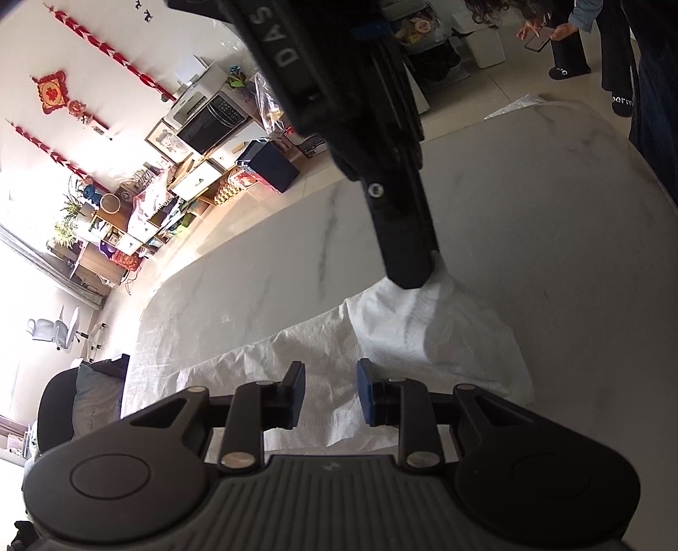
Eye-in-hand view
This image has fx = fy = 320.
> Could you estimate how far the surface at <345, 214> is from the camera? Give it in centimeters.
25.2 centimeters
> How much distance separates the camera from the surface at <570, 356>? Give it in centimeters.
11.5 centimeters
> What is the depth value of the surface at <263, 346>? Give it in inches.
9.5 inches
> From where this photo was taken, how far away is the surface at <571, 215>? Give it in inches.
5.5 inches
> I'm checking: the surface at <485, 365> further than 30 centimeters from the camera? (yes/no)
no
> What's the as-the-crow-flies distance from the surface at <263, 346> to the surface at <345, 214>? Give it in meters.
0.124 meters
